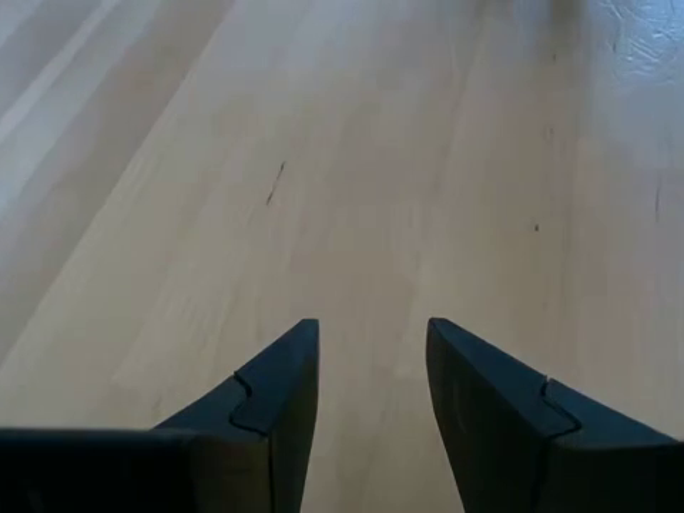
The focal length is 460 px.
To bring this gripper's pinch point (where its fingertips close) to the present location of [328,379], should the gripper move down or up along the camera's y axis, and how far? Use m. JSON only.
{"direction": "down", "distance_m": 0.020}

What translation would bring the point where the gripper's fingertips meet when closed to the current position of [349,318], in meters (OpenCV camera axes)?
(-0.002, 0.001, 0.051)

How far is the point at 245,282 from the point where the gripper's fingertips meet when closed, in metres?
0.075

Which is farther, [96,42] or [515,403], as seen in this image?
[96,42]

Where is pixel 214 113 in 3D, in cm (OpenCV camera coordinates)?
(-6.2, -6.9, 22.2)

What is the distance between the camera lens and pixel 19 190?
0.211 meters

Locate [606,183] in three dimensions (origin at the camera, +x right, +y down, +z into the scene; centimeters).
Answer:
(9.8, -2.7, 17.7)

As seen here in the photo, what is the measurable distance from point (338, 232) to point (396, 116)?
6.5cm

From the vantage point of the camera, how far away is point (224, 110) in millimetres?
222

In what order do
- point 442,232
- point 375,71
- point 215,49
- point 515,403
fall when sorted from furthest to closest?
point 215,49, point 375,71, point 442,232, point 515,403

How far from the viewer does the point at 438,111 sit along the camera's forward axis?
205 millimetres

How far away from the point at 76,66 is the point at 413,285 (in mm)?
233

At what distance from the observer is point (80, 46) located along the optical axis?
0.265m

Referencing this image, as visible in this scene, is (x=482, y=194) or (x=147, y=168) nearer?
(x=482, y=194)

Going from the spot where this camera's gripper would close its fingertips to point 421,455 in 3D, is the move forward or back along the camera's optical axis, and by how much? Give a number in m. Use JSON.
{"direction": "forward", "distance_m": 0.027}

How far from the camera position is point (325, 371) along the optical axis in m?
0.152

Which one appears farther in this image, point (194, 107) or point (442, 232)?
point (194, 107)

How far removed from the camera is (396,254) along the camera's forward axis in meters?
0.171

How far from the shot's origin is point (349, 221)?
0.181 meters

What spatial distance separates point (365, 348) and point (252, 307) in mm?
44

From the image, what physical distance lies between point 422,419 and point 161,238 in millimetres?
123

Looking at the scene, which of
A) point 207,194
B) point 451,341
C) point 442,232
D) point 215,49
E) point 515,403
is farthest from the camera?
point 215,49

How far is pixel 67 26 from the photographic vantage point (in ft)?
0.915

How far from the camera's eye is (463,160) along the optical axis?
190 mm

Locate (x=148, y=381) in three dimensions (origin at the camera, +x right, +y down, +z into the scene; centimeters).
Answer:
(-6.7, 4.3, 15.7)

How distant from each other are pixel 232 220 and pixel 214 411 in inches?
5.24

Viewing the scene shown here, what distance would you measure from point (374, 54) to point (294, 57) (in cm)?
4.1
